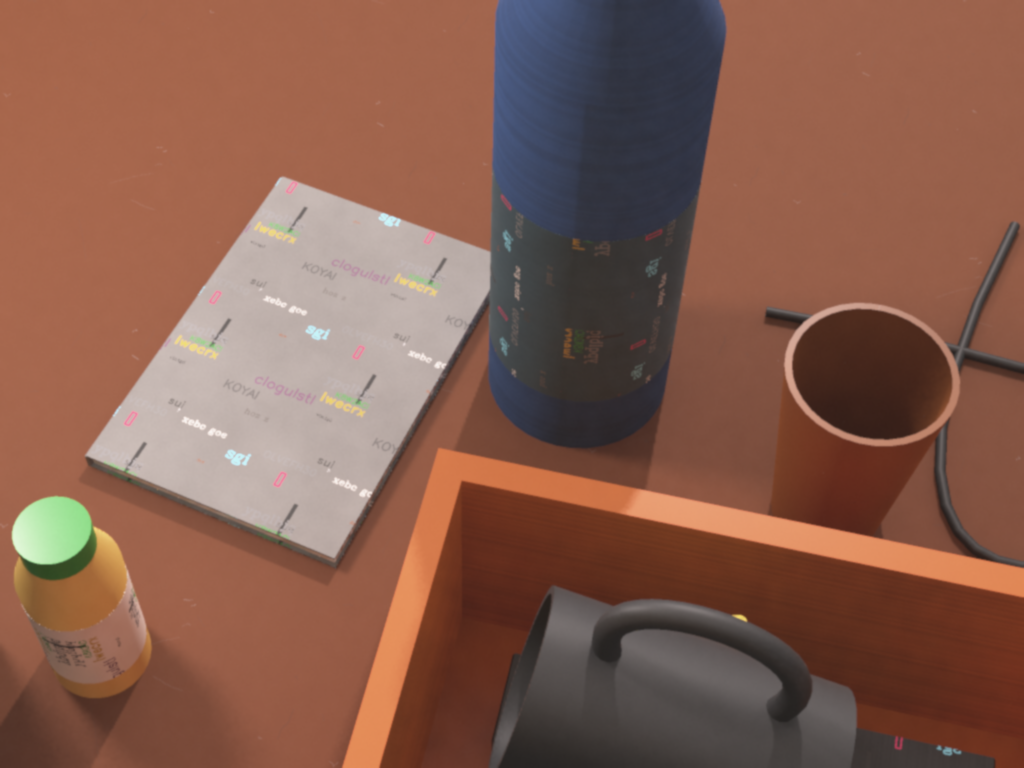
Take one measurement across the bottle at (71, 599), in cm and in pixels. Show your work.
Real span ~ 4.2 cm
Edges: (29, 619), (127, 574)
Apparent span = sqrt((127 - 29)**2 + (619 - 574)**2) = 108 px
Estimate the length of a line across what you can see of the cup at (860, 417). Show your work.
Real span ~ 6.5 cm
Edges: (781, 401), (937, 433)
Apparent span = sqrt((937 - 781)**2 + (433 - 401)**2) = 159 px
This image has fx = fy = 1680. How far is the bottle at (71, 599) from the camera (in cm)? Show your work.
Depth = focal length * real span / apparent span = 1680 * 4.2 / 108 = 65.3 cm
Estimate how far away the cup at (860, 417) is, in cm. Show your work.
Depth = focal length * real span / apparent span = 1680 * 6.5 / 159 = 68.7 cm
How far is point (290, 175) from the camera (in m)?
0.90
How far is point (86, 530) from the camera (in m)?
0.65
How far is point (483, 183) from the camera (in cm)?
89.9
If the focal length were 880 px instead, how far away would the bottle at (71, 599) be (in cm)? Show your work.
Depth = focal length * real span / apparent span = 880 * 4.2 / 108 = 34.2 cm
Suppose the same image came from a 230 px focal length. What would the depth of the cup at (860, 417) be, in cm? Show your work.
Depth = focal length * real span / apparent span = 230 * 6.5 / 159 = 9.4 cm
